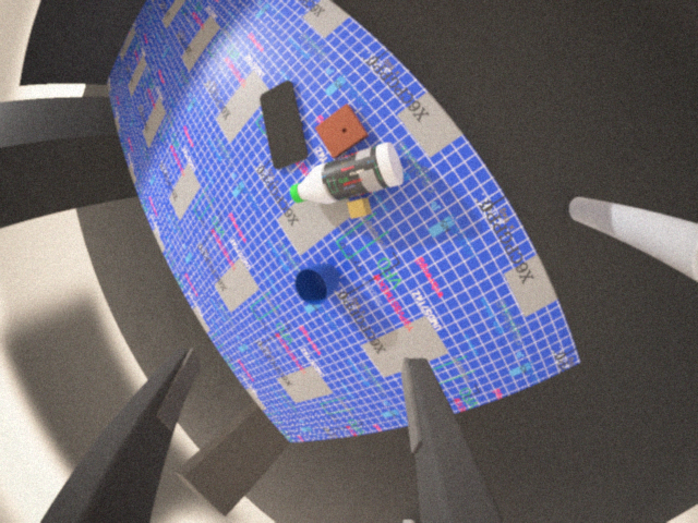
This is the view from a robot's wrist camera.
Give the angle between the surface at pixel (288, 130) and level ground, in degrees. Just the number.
0

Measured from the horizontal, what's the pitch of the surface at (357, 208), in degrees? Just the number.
1

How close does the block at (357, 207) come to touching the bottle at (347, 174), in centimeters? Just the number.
0.6

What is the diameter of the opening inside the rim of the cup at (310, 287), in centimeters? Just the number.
5.9

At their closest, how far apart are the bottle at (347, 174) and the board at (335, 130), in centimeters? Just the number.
1.2

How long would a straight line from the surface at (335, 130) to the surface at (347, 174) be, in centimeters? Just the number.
9.4

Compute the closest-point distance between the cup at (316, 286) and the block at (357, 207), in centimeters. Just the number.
9.0

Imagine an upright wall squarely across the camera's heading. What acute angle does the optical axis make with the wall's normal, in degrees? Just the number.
61

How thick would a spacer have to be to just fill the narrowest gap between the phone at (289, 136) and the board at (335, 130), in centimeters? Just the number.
2.7

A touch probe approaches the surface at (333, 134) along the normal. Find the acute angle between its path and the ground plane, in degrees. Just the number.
90

